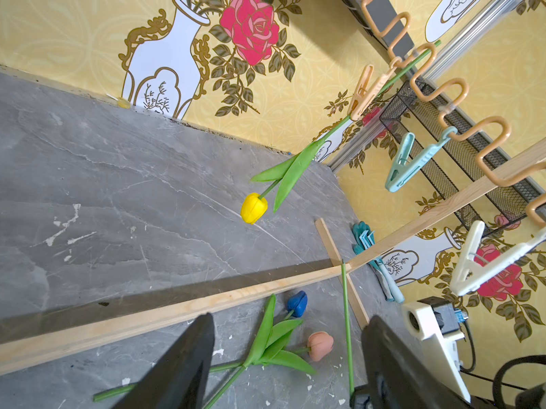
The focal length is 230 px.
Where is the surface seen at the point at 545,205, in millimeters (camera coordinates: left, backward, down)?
(-620, -486, 2)

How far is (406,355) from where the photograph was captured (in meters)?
0.069

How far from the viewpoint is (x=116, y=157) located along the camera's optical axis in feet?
1.270

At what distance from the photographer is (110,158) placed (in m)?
0.379

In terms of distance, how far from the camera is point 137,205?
363 mm

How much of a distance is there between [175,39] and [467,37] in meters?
0.779

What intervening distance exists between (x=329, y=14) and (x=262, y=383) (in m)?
0.651

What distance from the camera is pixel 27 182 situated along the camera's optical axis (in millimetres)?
298

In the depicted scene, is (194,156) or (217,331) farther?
(194,156)

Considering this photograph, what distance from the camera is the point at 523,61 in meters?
0.547

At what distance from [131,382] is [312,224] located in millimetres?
462

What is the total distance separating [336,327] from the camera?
465mm

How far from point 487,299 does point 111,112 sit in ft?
3.148

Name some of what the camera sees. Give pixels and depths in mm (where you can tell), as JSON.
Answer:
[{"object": "blue tulip", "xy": [298, 303], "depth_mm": 399}, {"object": "peach clothespin", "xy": [362, 92]}]

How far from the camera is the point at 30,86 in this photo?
1.202 feet

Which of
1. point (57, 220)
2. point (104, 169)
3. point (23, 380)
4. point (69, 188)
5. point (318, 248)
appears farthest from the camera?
point (318, 248)

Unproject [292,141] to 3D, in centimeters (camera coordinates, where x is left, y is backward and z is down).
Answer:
(-6.6, -75.3, -19.8)

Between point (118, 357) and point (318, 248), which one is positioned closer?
point (118, 357)
